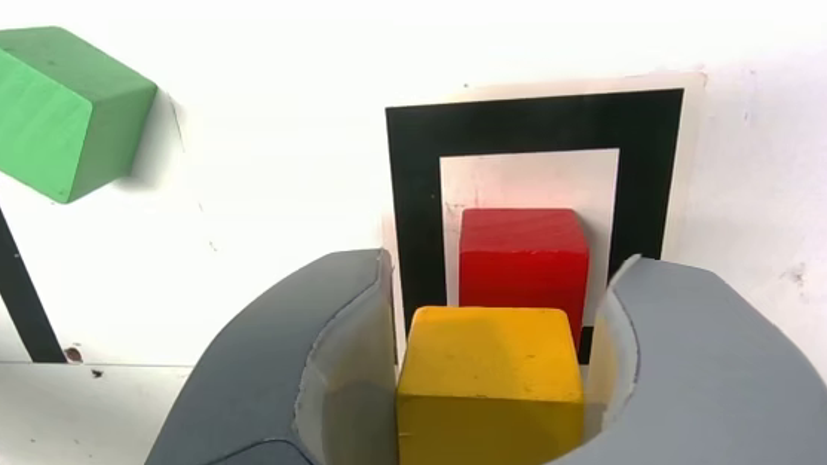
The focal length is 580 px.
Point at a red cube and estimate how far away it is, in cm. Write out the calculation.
Pixel: (523, 256)
Edges: (459, 271), (586, 280)
Size in the image = sqrt((586 - 459)^2 + (280 - 271)^2) = 127 px
True size: about 3.9 cm
Distance = focal length * true size / size in the image = 580 * 3.9 / 127 = 17.8 cm
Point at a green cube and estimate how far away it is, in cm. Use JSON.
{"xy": [55, 113], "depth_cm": 17.9}
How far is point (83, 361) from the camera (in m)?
0.281
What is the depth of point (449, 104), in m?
0.198
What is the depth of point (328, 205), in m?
0.222
